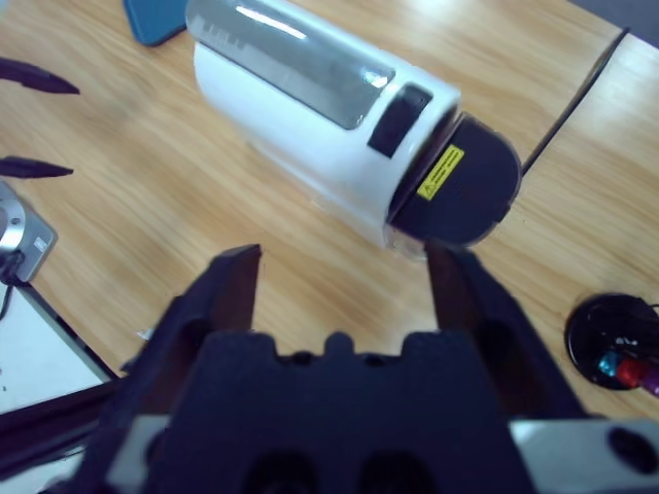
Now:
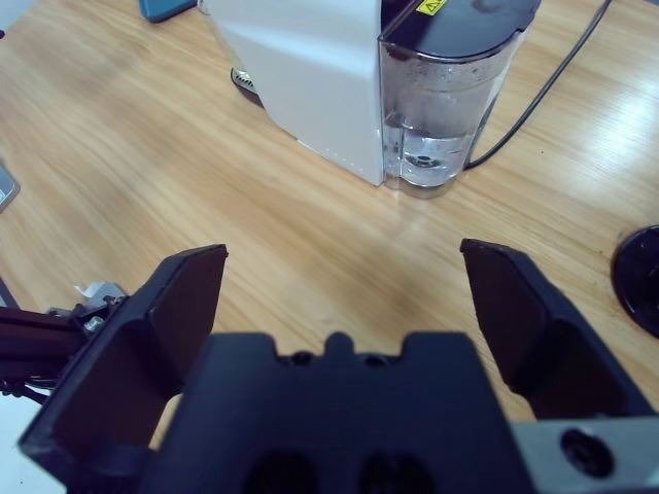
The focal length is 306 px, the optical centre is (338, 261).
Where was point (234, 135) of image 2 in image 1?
[252, 191]
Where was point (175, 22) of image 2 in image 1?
[172, 48]
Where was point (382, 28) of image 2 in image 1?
[391, 211]
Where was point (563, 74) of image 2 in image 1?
[555, 138]
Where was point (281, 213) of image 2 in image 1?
[302, 270]
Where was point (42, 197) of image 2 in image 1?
[83, 246]
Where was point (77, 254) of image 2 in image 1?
[131, 302]
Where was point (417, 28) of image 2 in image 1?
[418, 213]
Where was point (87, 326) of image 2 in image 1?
hidden
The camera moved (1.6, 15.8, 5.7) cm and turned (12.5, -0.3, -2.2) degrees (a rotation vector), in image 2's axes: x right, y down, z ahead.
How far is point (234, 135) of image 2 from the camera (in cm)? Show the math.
In image 1: (252, 191)
Lens distortion: small
With the camera's turn undone = (252, 191) rotated by (-12.5, 0.3, 2.2) degrees = (257, 256)
Disparity in y = 256 − 135 = 121 px
Pixels from centre = 256 − 261 = -5 px
Depth = (focal length × move down − pixels from centre × move ahead) / disparity = (306 × 15.8 − (-5) × 5.7) / 121 = (4834.8 − (-28.5)) / 121 = 4863.3 / 121 = 40.2 cm
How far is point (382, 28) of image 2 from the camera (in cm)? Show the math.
In image 1: (391, 211)
Lens distortion: small
With the camera's turn undone = (391, 211) rotated by (-12.5, 0.3, 2.2) degrees = (393, 280)
Disparity in y = 280 − 28 = 252 px
Pixels from centre = 280 − 261 = 19 px
Depth = (focal length × move down − pixels from centre × move ahead) / disparity = (306 × 15.8 − 19 × 5.7) / 252 = (4834.8 − 108.3) / 252 = 4726.5 / 252 = 18.8 cm
